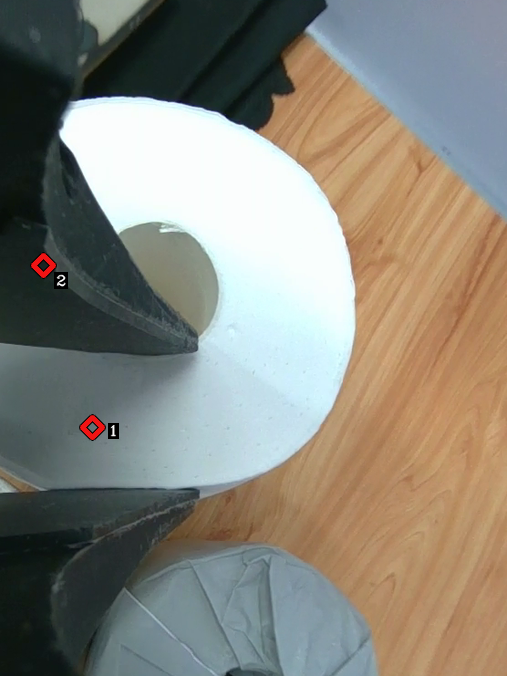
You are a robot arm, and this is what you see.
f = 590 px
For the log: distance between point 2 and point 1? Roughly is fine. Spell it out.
Eight centimetres

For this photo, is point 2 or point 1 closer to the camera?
Point 2

